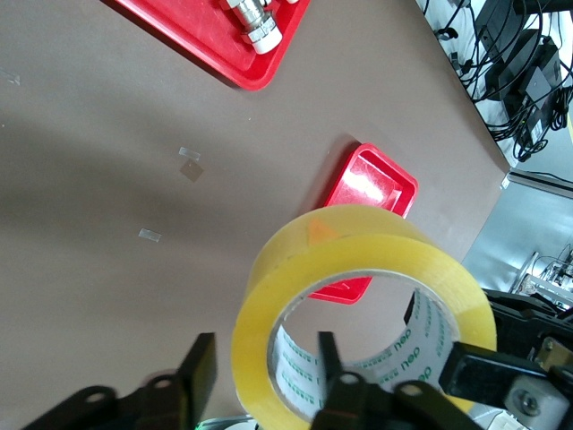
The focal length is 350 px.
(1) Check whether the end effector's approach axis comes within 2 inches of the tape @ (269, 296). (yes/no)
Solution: yes
